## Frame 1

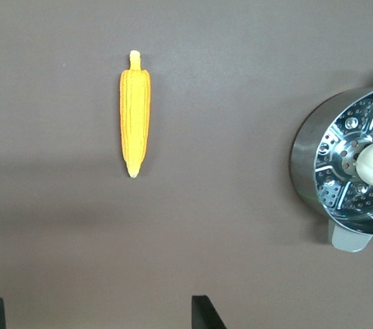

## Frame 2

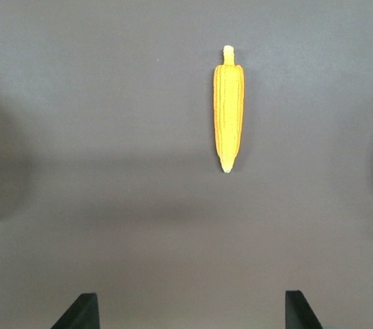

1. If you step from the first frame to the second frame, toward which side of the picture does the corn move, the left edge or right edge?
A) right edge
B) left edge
A
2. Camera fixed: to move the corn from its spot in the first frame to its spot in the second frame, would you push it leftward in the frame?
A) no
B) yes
A
